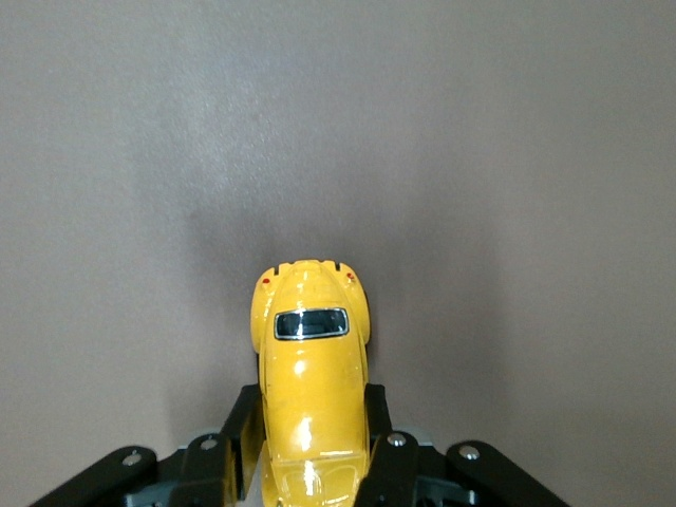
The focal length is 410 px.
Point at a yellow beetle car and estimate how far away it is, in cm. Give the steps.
Location: (311, 324)
Edge pixels: (260, 383), (365, 383)
Apparent size = 365 − 260 = 105 px
Real size ≈ 3.7 cm
Distance from the camera = focal length × real size / apparent size = 410 × 3.7 / 105 = 14.4 cm
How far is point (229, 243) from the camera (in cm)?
17.4
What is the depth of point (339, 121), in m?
0.18
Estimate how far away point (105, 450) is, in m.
0.17
